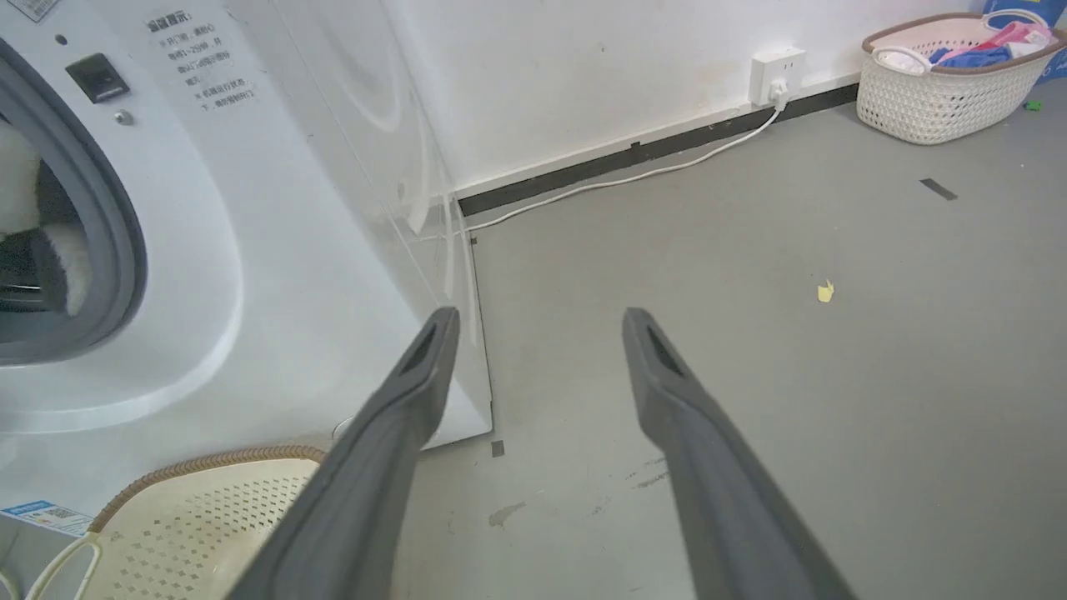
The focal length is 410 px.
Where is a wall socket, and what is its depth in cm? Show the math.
Pixel: (783, 63)
Edges: (751, 76), (802, 76)
Apparent span = 802 - 751 = 51 px
True span ≈ 10.0 cm
Depth = focal length × true span / apparent span = 410 × 10.0 / 51 = 80.4 cm
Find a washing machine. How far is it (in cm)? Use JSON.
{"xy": [235, 244], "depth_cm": 27.1}
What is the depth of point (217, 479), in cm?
43.5
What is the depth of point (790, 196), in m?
0.715
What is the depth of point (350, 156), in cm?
28.8
